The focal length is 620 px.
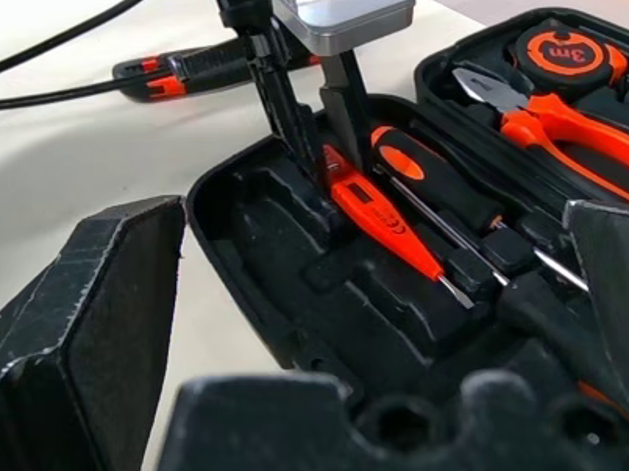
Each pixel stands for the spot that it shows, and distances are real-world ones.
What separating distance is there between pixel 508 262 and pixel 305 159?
0.338 ft

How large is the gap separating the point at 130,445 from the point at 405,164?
248 mm

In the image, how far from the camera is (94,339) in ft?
0.22

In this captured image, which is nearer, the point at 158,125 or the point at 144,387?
the point at 144,387

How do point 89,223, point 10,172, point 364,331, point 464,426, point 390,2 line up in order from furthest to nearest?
point 10,172
point 364,331
point 390,2
point 89,223
point 464,426

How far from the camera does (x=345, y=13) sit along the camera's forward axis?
18.9cm

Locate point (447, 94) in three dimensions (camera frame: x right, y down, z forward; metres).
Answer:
(0.076, -0.081, 0.348)

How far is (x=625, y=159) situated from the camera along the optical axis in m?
0.30

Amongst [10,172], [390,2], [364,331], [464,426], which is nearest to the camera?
[464,426]

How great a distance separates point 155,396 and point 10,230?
0.937 ft

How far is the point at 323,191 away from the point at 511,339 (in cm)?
10.9

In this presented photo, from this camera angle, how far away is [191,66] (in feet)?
1.29

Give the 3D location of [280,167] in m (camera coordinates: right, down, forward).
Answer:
(-0.017, -0.035, 0.312)

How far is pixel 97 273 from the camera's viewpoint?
0.07 metres

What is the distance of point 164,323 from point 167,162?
27.6 centimetres

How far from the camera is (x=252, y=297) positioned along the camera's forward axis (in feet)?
0.86

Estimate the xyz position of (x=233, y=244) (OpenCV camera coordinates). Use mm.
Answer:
(-37, 3, 283)

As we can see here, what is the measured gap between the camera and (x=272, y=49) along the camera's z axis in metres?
0.26

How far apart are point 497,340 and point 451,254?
0.135ft

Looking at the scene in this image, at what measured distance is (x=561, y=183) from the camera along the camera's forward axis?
0.28 metres

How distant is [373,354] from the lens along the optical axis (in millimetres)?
251

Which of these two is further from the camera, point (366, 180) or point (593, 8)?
point (593, 8)
